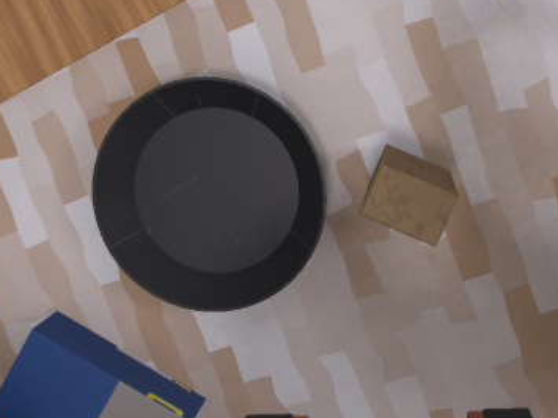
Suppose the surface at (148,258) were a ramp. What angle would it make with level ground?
Around 49 deg.

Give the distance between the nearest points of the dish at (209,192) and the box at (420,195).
Around 0.012 metres.

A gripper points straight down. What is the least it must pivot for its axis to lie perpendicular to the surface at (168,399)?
Around 89 deg.

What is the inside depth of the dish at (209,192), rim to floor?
Around 0.011 metres.

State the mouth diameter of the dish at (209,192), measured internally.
Around 0.072 metres.

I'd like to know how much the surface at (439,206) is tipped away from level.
Around 0 deg.

